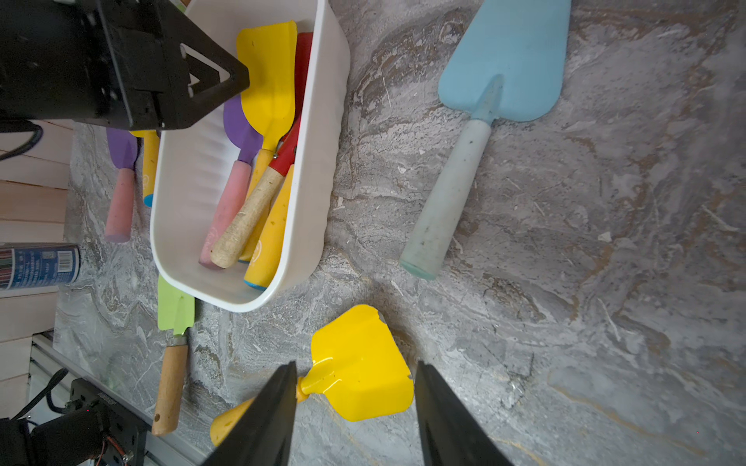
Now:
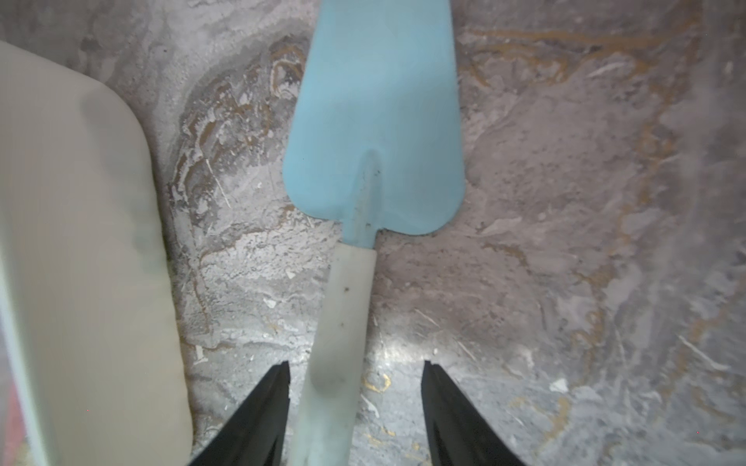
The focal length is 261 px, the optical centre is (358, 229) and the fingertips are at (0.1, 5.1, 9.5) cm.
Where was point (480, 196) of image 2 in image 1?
[568, 106]
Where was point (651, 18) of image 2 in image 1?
[703, 5]
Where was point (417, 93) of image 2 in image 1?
[540, 36]
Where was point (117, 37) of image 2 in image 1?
[345, 5]
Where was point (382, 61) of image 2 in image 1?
[522, 21]
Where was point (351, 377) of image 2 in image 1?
[463, 191]
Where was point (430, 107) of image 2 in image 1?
[547, 44]
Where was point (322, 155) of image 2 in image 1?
[466, 73]
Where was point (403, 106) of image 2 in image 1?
[529, 45]
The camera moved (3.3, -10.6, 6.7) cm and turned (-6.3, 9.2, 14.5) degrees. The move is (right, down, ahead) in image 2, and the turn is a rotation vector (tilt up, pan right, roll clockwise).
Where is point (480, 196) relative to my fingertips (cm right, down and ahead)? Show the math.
Match in image 1: (568, 106)
Lens distortion: small
Without the rotation = (568, 106) rotated by (6.3, -9.2, -14.5) degrees = (480, 41)
Disparity in y = 41 - 196 = -155 px
Pixels from centre = 41 - 229 = -188 px
Depth = (focal length × move down - pixels from centre × move ahead) / disparity = (261 × (-10.6) - (-188) × 6.7) / (-155) = (-2766.6 - (-1259.6)) / (-155) = -1507 / (-155) = 9.7 cm
Right of the camera = (x - centre x) × depth / focal length = (480 - 358) × 9.7 / 261 = 4.5 cm
Down from the camera = (y - centre y) × depth / focal length = (196 - 229) × 9.7 / 261 = -1.2 cm
Offset = (right, down, depth) - fingertips = (4.5, -1.2, 9.7) - (0.1, 5.1, 9.5) = (4.4, -6.3, 0.2) cm
Between the fingers? no
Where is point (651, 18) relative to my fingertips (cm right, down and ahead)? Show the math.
Match in image 1: (703, 5)
Lens distortion: small, but non-square pixels can throw off triangulation
Estimated depth ≈ 8.4 cm
Right of the camera ≈ 9.5 cm
Down from the camera ≈ -6.3 cm
Offset = (right, down, depth) - fingertips = (9.5, -6.3, 8.4) - (0.1, 5.1, 9.5) = (9.4, -11.4, -1.1) cm
Between the fingers? no
